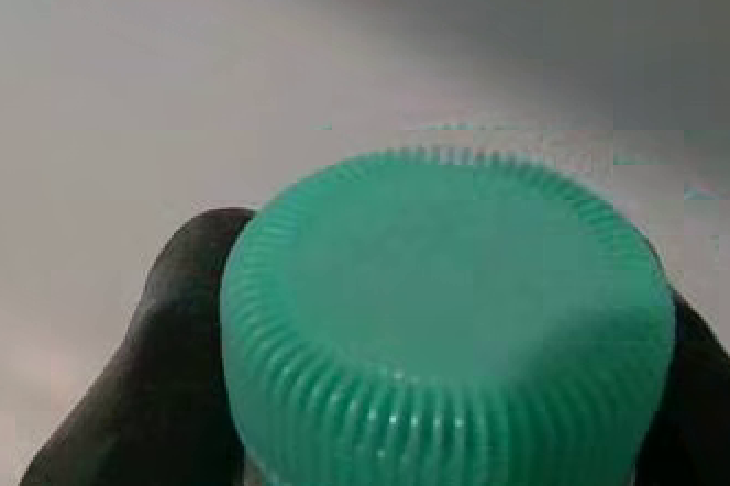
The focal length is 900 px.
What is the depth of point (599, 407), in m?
0.061
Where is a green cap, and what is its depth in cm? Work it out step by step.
Pixel: (447, 322)
Opposite edges: (227, 371), (665, 371)
Size in the image = 665 - 227 = 438 px
Physical size ~ 3.1 cm
Distance = focal length * physical size / size in the image = 900 * 3.1 / 438 = 6.4 cm
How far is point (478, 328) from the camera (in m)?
0.063
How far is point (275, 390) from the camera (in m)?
0.060
